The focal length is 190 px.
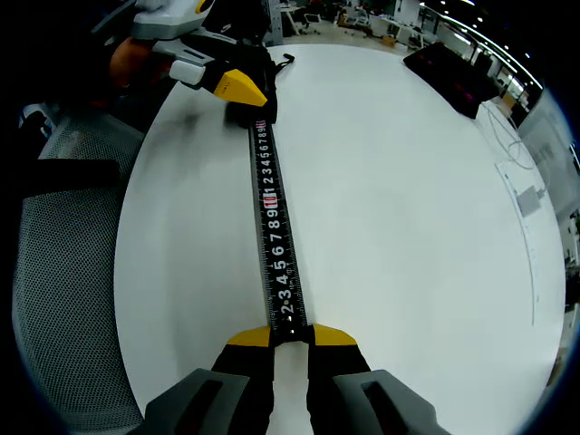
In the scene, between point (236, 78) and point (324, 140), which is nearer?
point (236, 78)

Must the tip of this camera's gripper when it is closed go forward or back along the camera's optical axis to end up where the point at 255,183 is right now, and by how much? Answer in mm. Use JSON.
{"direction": "forward", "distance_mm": 24}

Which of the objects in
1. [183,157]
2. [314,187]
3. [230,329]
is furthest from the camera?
[183,157]

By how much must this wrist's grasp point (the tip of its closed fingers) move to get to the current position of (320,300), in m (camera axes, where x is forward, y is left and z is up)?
(0.004, -0.016, 0.013)

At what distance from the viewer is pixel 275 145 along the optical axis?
0.536ft

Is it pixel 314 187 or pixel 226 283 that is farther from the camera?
pixel 314 187

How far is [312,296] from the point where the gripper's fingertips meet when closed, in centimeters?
1.9

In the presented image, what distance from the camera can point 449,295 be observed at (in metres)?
0.122

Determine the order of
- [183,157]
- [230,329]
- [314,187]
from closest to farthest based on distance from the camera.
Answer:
[230,329] → [314,187] → [183,157]

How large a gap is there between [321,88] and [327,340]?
28.0 cm

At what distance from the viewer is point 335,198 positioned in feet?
0.504

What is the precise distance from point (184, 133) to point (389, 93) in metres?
0.298

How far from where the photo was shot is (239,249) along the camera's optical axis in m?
0.144

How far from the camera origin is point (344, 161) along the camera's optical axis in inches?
6.50

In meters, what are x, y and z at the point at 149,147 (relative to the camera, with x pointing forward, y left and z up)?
(0.197, 0.203, 0.119)

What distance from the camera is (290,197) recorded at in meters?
0.156

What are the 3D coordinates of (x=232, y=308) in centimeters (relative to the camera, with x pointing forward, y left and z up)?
(13.0, 4.4, -5.8)

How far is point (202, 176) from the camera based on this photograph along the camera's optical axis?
0.170 m

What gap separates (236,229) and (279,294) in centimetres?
6.5

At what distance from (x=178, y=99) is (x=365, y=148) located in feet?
1.052

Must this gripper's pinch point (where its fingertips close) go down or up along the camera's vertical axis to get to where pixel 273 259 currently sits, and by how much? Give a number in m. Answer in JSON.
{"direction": "up", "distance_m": 0.044}

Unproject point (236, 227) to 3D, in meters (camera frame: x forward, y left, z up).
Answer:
(0.150, 0.045, 0.003)

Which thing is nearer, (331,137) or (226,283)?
(226,283)

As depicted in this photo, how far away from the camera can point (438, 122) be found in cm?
19.1

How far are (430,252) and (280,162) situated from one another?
0.519ft

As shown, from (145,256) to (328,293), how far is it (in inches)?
6.69

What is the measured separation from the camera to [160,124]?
21.4 cm
